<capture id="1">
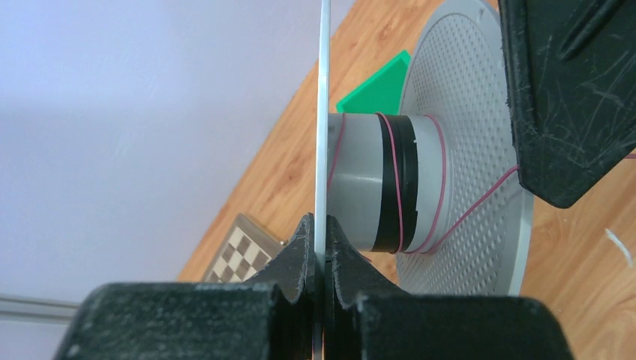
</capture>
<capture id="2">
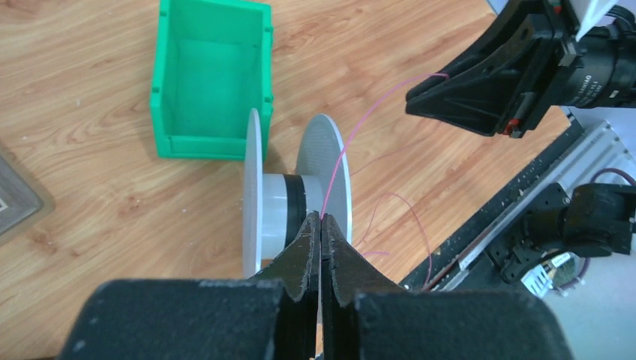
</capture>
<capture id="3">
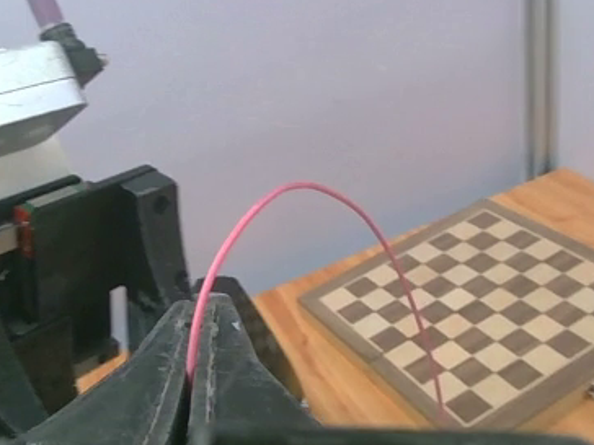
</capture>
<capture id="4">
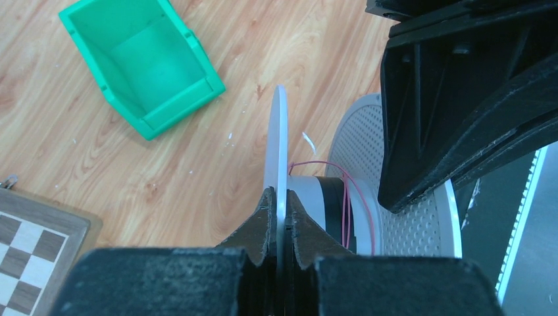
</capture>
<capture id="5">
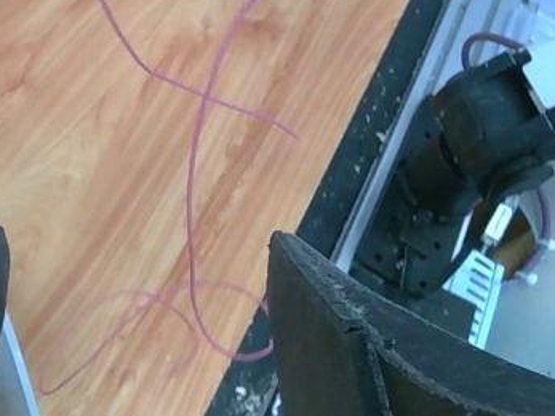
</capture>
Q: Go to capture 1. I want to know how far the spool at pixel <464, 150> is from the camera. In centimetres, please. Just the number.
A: 14
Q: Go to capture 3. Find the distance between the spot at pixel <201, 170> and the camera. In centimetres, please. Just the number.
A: 82
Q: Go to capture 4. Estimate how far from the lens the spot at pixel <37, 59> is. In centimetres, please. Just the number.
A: 42
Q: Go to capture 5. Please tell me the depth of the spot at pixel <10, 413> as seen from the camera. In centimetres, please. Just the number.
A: 29
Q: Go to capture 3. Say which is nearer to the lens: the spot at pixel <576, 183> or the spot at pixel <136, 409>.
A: spot at pixel <136, 409>
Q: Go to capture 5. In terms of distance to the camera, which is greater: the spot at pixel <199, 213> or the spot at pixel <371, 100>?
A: spot at pixel <371, 100>
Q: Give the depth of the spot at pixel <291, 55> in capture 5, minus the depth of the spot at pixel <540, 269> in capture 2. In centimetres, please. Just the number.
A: 13
